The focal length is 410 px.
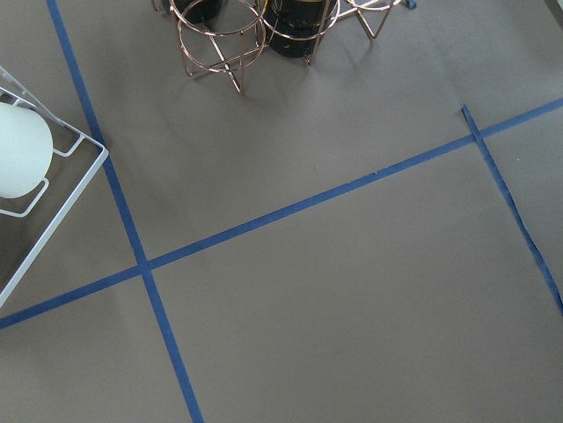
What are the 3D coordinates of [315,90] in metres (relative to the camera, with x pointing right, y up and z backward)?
(0.038, 0.141, -0.467)

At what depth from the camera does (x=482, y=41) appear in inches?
19.75

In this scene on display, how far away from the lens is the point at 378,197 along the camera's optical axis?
0.450 m

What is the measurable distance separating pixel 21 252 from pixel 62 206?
57 millimetres

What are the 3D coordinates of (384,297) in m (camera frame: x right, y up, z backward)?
(0.108, -0.088, -0.430)

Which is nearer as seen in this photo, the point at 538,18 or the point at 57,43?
the point at 57,43

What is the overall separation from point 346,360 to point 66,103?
1.300ft

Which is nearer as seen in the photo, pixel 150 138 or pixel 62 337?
pixel 62 337

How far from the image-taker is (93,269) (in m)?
0.405

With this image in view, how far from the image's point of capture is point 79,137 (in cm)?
42.2

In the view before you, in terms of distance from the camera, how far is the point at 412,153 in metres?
0.464

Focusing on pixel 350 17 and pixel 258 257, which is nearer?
pixel 258 257

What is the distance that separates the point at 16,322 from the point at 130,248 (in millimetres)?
124

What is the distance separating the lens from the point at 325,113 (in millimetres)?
462

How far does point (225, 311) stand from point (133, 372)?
10.3 centimetres

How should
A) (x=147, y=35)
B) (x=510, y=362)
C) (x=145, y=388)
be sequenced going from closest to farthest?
(x=145, y=388) < (x=510, y=362) < (x=147, y=35)

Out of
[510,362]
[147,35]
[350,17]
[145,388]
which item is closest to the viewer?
[145,388]

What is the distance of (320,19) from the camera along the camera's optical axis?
41.2 centimetres

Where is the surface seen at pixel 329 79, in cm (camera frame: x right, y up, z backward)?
(5.5, 15.4, -47.1)

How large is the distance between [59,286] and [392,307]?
33.5 cm

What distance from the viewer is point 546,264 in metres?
0.455

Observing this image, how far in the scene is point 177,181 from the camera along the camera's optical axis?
1.412 feet

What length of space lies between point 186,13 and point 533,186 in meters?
0.438
